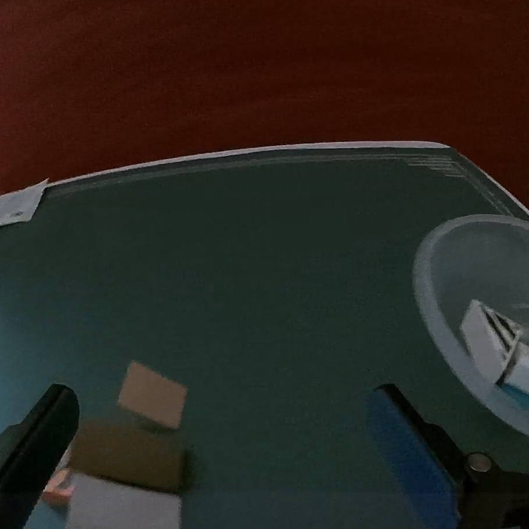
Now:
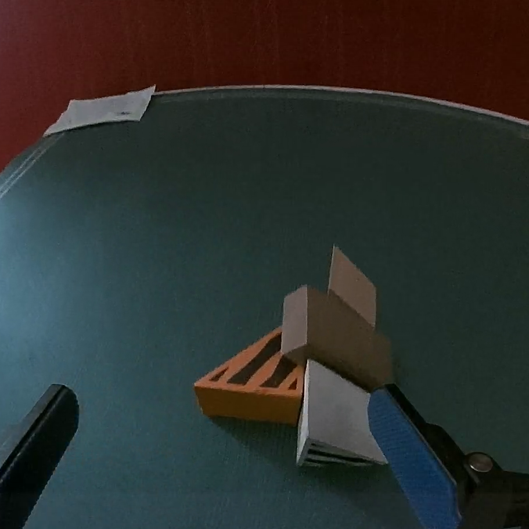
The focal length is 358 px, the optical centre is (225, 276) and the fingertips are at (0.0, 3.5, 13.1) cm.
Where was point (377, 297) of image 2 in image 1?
[187, 396]
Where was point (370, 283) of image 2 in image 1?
[177, 385]
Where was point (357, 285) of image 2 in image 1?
[156, 392]
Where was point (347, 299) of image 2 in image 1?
[140, 409]
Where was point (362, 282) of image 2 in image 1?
[164, 387]
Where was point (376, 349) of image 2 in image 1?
[158, 453]
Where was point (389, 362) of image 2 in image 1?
[176, 461]
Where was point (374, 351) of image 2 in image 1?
[155, 455]
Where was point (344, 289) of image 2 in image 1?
[137, 400]
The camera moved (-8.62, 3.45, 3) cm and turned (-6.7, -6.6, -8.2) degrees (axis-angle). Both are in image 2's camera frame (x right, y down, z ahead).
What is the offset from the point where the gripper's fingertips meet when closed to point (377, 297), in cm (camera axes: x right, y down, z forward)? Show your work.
In image 1: (187, 396)
Lens distortion: too large to triangulate
Estimated depth ≈ 17.8 cm
Right of the camera ≈ 8.0 cm
Down from the camera ≈ 1.1 cm
From the fingertips = (right, down, depth) − fingertips = (8.0, 1.1, 17.8) − (0.0, 3.5, 13.1) = (8.0, -2.4, 4.7) cm
Between the fingers? no
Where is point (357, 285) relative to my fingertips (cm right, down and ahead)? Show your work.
In image 1: (156, 392)
Lens distortion: small
With the camera's turn undone = (156, 392) rotated by (6.7, 6.6, 8.2) degrees = (187, 338)
Shift in x = 187 − 357 = -170 px
Pixels from centre = 187 − 225 = -38 px
Depth = (focal length × move right − pixels from centre × move ahead) / shift = (358 × (-8.62) − (-38) × 3) / (-170) = (-3085.96 − (-114)) / (-170) = -2971.96 / (-170) = 17.5 cm
Right of the camera ≈ 6.8 cm
Down from the camera ≈ 0.5 cm
From the fingertips = (right, down, depth) − fingertips = (6.8, 0.5, 17.5) − (0.0, 3.5, 13.1) = (6.8, -3.0, 4.4) cm
Between the fingers? no
